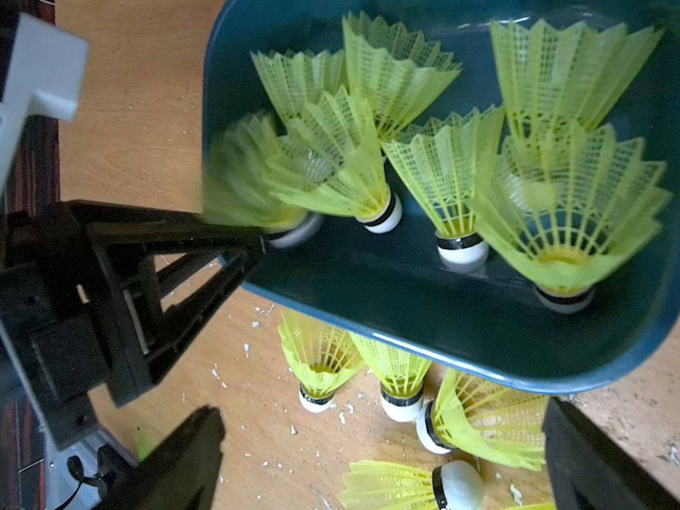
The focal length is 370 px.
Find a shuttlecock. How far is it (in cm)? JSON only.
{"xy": [398, 68], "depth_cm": 17.4}
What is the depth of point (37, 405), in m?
0.120
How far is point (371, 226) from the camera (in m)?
0.214
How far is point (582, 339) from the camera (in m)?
0.150
